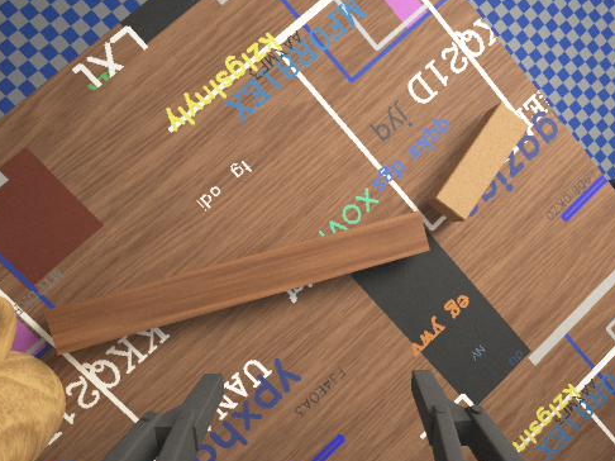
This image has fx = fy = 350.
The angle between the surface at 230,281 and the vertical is 90°.
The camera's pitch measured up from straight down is 3°.
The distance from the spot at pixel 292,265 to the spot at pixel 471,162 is 13.0 centimeters.
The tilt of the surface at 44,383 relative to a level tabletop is 80°.
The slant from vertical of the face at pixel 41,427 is 7°.
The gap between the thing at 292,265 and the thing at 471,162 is 1.2 centimeters.
